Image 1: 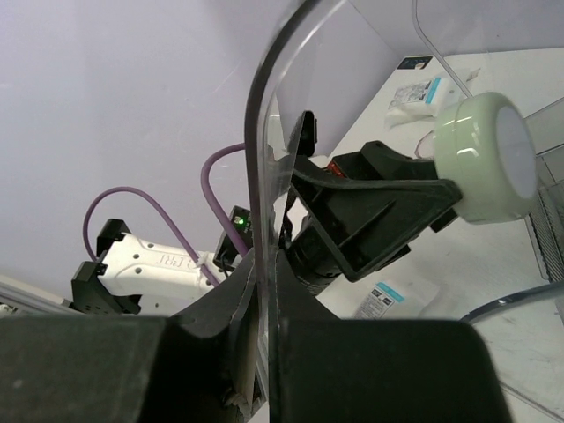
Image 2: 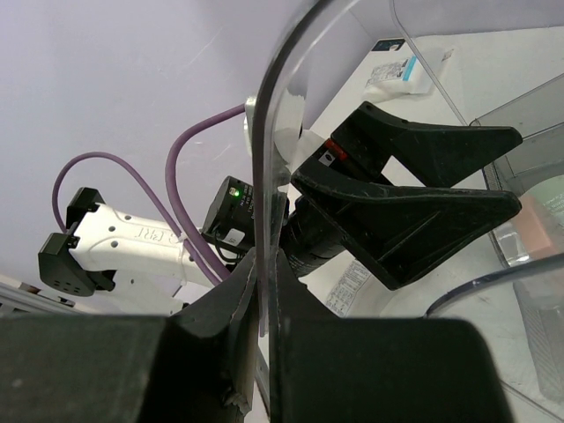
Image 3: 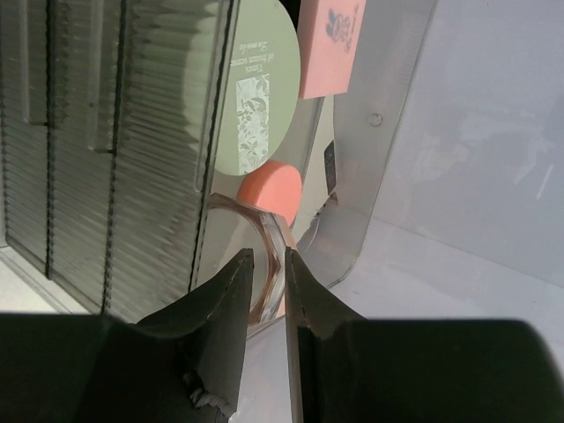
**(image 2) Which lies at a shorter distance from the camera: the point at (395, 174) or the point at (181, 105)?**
The point at (395, 174)

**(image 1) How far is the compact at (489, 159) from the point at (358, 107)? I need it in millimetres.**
795 millimetres

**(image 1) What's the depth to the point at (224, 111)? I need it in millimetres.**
819 millimetres

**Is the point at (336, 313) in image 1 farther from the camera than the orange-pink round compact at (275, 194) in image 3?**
Yes

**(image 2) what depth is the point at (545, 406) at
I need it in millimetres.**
311 millimetres

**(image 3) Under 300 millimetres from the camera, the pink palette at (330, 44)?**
Yes

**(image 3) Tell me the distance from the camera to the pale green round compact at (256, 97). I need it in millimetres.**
150 millimetres

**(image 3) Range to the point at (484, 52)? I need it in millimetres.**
369 millimetres

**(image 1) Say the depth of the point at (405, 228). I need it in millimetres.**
203 millimetres

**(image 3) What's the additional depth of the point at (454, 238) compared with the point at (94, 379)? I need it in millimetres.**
569 millimetres

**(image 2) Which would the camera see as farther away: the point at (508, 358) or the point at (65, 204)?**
The point at (65, 204)

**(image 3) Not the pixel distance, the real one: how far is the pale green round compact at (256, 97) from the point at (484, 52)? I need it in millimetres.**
342 millimetres

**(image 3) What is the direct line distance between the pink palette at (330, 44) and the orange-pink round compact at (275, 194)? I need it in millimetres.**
90 millimetres

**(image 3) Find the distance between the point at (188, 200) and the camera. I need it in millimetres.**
121 millimetres

